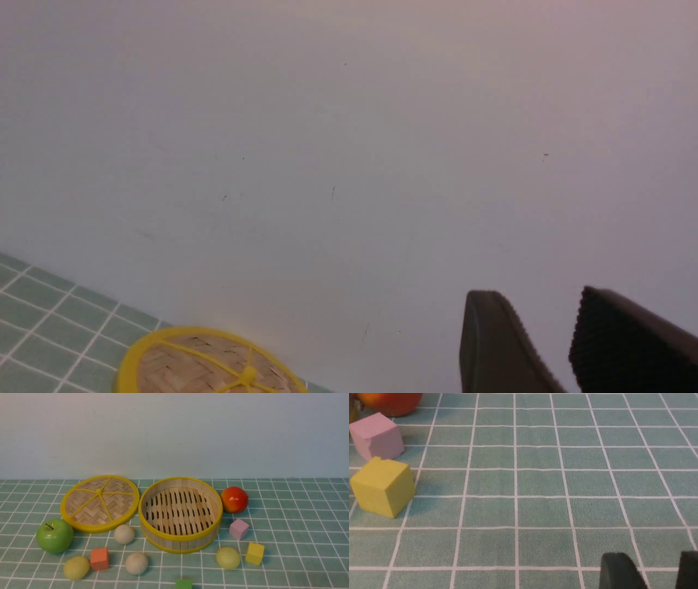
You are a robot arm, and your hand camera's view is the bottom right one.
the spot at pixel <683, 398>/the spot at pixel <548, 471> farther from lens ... The spot at pixel <683, 398>
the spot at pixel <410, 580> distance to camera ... 26 cm
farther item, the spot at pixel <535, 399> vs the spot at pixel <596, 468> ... The spot at pixel <535, 399>
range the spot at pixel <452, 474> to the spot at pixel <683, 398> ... 32 cm
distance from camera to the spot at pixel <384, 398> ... 39 cm
